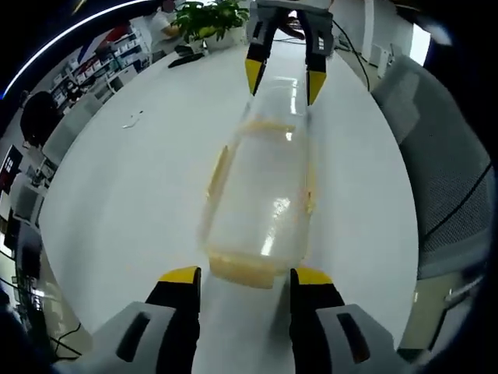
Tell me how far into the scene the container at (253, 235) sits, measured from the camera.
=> 16.1 centimetres
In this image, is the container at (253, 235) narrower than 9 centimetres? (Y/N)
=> N
